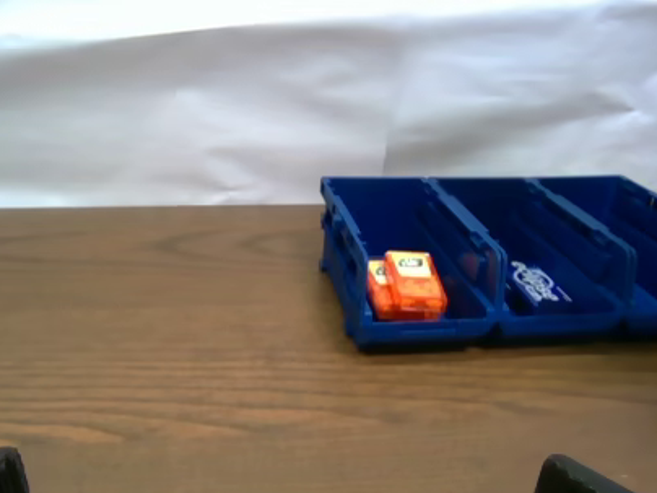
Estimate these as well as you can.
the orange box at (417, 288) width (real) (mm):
37
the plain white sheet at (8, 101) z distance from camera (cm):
53.0
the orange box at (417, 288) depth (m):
0.386
